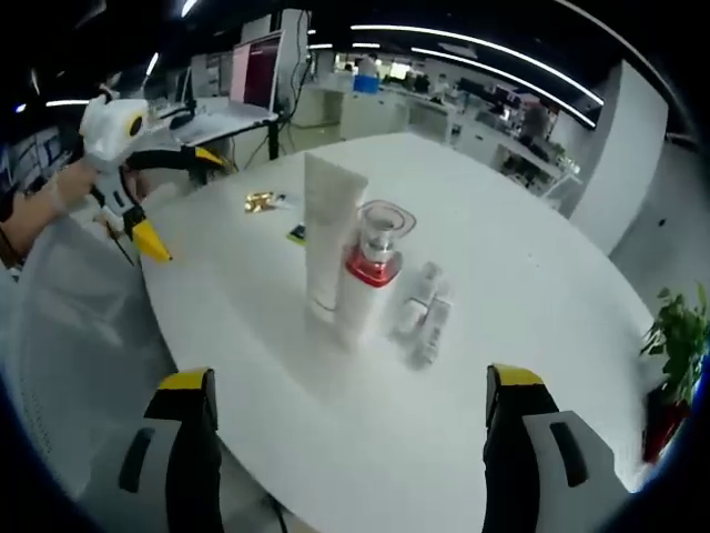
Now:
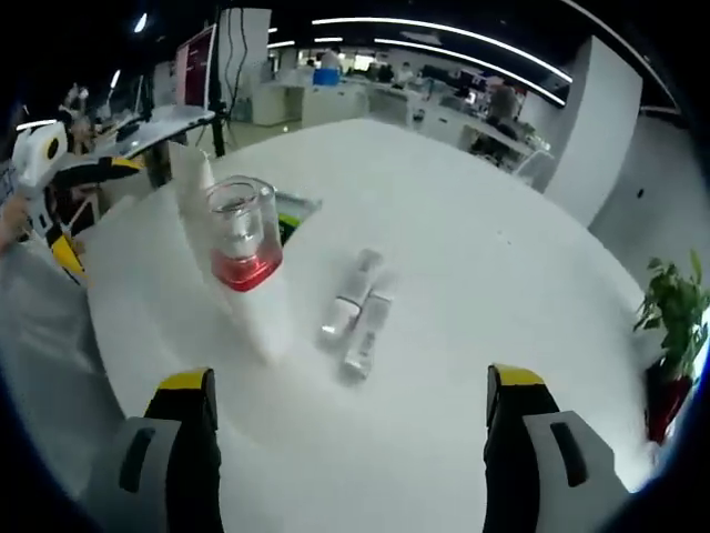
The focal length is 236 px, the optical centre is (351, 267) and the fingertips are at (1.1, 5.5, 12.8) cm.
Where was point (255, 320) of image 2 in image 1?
[368, 309]
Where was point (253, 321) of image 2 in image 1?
[365, 310]
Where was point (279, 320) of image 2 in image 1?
[379, 311]
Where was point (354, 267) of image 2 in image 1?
[421, 275]
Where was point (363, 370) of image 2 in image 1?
[431, 357]
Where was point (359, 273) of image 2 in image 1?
[426, 281]
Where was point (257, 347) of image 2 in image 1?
[347, 330]
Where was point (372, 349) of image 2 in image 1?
[438, 342]
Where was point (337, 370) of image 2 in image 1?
[408, 356]
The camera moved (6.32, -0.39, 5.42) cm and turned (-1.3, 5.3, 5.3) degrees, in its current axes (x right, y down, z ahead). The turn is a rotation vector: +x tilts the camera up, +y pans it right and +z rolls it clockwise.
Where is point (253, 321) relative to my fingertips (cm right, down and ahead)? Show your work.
Match in image 1: (365, 310)
Lens distortion: too large to triangulate
Depth ≈ 14.5 cm
Right of the camera ≈ -6.5 cm
Down from the camera ≈ 3.6 cm
Offset = (right, down, depth) − fingertips = (-6.5, 3.6, 14.5) − (1.1, 5.5, 12.8) = (-7.6, -1.9, 1.7) cm
Is that point where the fingertips would close? no
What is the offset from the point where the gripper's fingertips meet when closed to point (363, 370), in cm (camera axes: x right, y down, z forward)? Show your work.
Match in image 1: (431, 357)
Lens distortion: too large to triangulate
Depth ≈ 19.1 cm
Right of the camera ≈ 1.1 cm
Down from the camera ≈ 8.9 cm
Offset = (right, down, depth) − fingertips = (1.1, 8.9, 19.1) − (1.1, 5.5, 12.8) = (0.0, 3.4, 6.3) cm
Is that point where the fingertips would close? no
